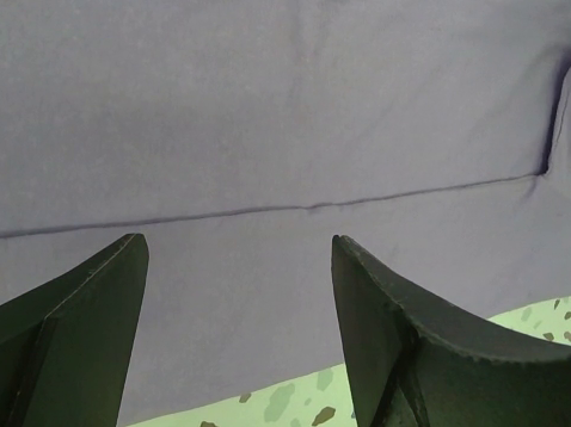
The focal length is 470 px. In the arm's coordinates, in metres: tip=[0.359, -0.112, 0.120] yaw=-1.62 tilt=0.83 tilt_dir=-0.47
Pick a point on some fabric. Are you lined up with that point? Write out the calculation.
Fabric: at (220, 67)
Going straight down, the gripper lands at: (159, 192)
Gap right in the image: about 0.034 m
Gap up in the image: about 0.068 m
Image right, in the arm's axes = (cos(yaw), sin(yaw)) = (cos(-1.62), sin(-1.62)) = (-0.049, -0.999)
Image up, in the arm's axes = (-sin(yaw), cos(yaw)) = (0.999, -0.049)
Move = gap right * image right + gap up * image up = 0.034 * (-0.049, -0.999) + 0.068 * (0.999, -0.049) = (0.066, -0.037) m
Target = tip + move = (0.359, -0.112) + (0.066, -0.037) = (0.425, -0.149) m
Length of the move = sqrt(0.066^2 + (-0.037)^2) = 0.076 m
Lined up (within 0.02 m)? 0.076 >= 0.02, so no
